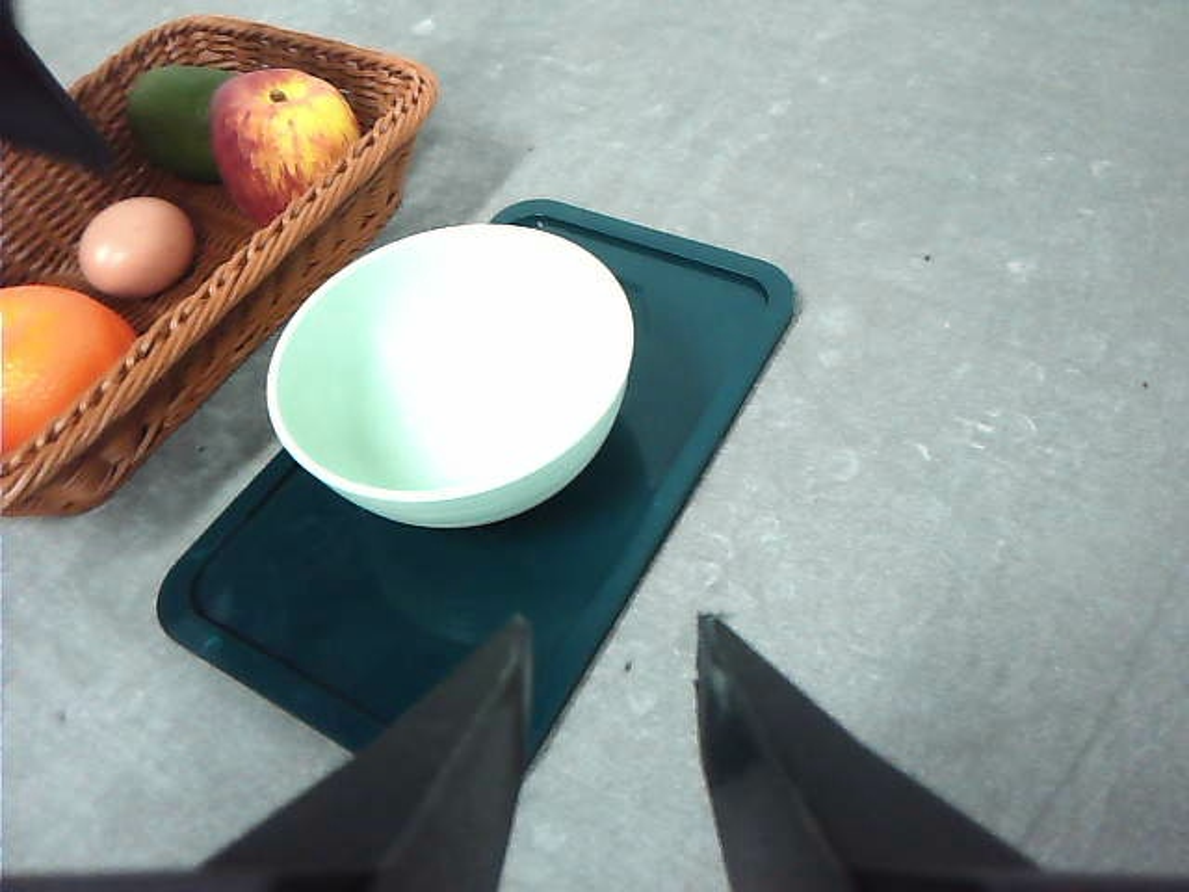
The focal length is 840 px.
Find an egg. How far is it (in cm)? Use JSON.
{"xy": [138, 242], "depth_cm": 39.5}
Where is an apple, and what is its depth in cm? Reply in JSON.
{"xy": [283, 125], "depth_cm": 38.1}
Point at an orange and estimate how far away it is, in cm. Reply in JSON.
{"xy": [64, 339], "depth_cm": 32.7}
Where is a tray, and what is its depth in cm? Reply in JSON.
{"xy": [337, 608], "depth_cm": 31.6}
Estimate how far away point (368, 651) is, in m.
0.305
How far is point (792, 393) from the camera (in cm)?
35.8
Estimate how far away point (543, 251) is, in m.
0.335
